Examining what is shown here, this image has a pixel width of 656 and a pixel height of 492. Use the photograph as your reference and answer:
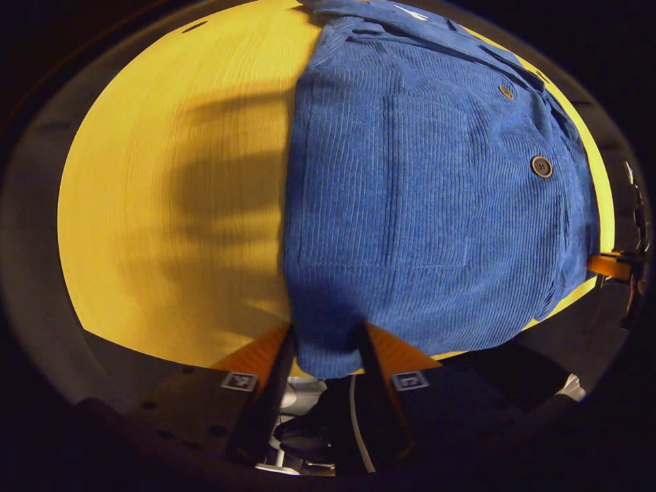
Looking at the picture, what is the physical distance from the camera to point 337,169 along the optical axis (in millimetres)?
115

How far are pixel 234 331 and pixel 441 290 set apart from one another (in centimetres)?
14.6

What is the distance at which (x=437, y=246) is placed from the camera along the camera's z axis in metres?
0.12

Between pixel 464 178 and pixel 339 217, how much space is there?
0.09 metres

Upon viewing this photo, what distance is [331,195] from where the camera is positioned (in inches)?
4.63

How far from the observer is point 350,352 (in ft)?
0.45

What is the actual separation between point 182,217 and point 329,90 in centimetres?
13.1

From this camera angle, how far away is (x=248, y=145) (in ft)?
0.37

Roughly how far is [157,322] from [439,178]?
9.64 inches

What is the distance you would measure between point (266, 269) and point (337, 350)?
0.263ft

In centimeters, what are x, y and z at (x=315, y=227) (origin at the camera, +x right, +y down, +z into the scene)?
(-0.7, -1.1, 12.1)

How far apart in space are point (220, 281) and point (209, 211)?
5.1cm

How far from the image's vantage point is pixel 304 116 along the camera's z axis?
0.11 m

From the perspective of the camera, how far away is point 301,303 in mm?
129

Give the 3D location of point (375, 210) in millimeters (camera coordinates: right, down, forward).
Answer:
(27, -23, 120)

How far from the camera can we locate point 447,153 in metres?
0.11

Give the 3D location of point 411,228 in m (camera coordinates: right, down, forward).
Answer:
(0.049, -0.012, 0.121)

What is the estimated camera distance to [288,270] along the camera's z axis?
125mm
